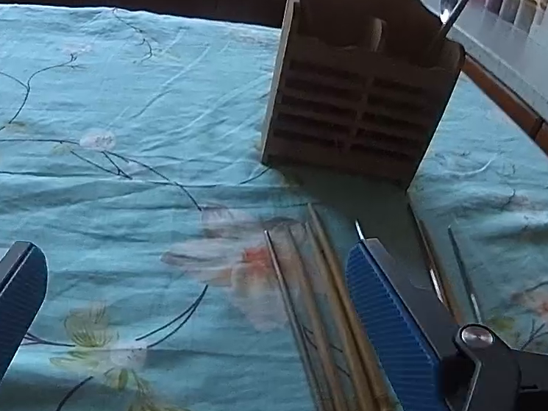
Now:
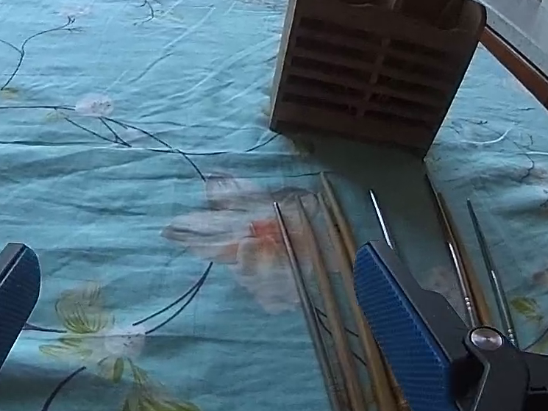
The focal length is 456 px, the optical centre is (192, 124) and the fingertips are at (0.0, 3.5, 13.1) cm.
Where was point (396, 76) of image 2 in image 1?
[380, 113]
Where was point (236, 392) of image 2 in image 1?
[230, 400]
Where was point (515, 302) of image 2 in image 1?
[493, 321]
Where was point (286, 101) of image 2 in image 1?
[277, 137]
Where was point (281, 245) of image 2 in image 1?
[271, 270]
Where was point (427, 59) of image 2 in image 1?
[409, 96]
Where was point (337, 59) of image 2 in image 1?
[324, 98]
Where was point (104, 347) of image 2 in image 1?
[109, 359]
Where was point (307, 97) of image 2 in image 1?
[296, 133]
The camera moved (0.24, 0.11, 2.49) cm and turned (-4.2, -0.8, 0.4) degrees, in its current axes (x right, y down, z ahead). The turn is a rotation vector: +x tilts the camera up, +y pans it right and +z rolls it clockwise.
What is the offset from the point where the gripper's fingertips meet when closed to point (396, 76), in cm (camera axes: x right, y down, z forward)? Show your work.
Same point in image 1: (380, 113)
Lens distortion: too large to triangulate
Estimated depth ≈ 31.3 cm
Right of the camera ≈ 15.2 cm
Down from the camera ≈ -3.5 cm
Offset = (right, down, depth) - fingertips = (15.2, -3.5, 31.3) - (0.0, 3.5, 13.1) = (15.2, -7.0, 18.2) cm
Between the fingers? no
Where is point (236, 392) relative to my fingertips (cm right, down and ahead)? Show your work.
Same point in image 1: (230, 400)
Lens distortion: too large to triangulate
Estimated depth ≈ 18.1 cm
Right of the camera ≈ 2.0 cm
Down from the camera ≈ 12.2 cm
Offset = (right, down, depth) - fingertips = (2.0, 12.2, 18.1) - (0.0, 3.5, 13.1) = (2.0, 8.7, 5.0) cm
Between the fingers? no
